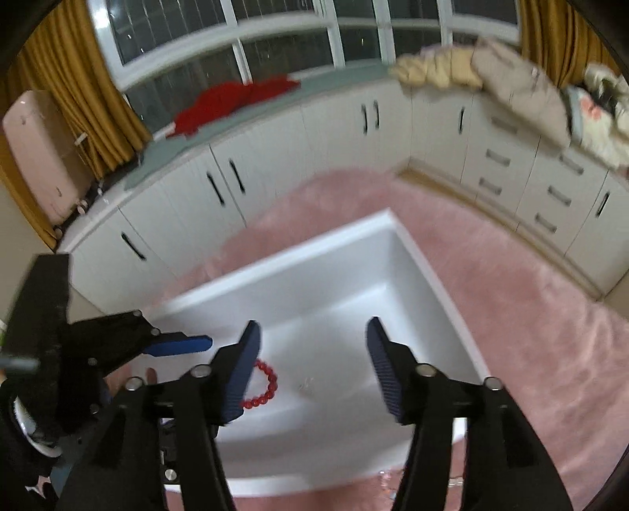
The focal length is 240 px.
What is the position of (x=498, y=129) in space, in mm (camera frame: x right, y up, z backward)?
(826, 593, -721)

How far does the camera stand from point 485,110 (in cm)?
71.8

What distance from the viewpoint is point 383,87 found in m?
0.874

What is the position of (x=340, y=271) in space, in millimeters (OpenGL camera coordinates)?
(24, -9, -229)

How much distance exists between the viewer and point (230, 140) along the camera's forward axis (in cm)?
67.7

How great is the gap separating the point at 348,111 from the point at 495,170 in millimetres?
770

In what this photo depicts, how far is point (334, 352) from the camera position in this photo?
249 millimetres

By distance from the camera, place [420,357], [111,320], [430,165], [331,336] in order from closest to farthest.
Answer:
[111,320] → [420,357] → [331,336] → [430,165]

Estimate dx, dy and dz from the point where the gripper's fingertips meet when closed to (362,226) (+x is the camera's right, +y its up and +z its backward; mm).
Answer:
(40, 66, -75)

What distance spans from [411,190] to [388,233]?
6.69 inches

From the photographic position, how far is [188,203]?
28.15 inches

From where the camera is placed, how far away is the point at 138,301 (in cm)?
77.4

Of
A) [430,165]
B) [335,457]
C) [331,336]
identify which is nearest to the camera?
[335,457]

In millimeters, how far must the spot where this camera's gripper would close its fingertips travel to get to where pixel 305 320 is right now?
151

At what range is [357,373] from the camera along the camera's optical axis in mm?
230

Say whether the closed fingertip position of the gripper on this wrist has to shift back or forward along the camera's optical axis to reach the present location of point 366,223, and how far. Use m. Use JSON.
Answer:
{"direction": "forward", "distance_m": 0.075}

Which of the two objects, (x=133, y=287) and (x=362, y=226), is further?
(x=133, y=287)

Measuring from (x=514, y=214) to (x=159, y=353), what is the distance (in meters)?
1.426

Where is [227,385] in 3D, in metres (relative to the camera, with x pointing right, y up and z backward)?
(-0.030, -0.043, -0.072)

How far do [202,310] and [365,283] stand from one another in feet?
0.570

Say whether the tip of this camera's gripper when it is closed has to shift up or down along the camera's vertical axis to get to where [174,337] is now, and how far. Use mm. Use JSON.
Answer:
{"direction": "down", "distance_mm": 25}

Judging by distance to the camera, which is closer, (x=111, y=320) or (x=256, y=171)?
(x=111, y=320)

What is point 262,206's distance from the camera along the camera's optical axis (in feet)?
3.014

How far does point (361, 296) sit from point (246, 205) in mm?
716

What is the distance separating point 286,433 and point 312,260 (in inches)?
7.26

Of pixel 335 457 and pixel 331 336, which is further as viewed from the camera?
pixel 331 336

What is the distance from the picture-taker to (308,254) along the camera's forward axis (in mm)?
202
